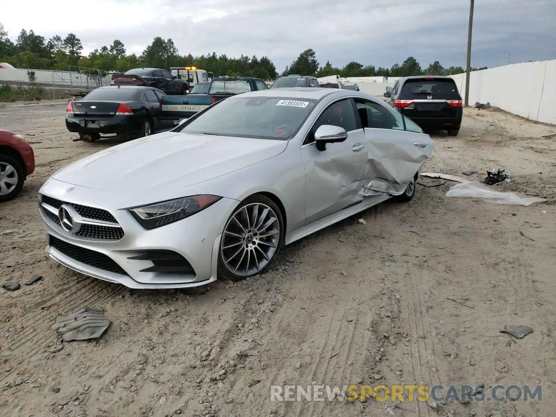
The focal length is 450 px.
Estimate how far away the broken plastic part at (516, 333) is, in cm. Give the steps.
Endpoints: (500, 331), (532, 331)
Actual size ≈ 23.3 cm
Size in the image = 532 − 500 = 32 px
Depth = focal length × actual size / size in the image = 450 × 23.3 / 32 = 327.7 cm
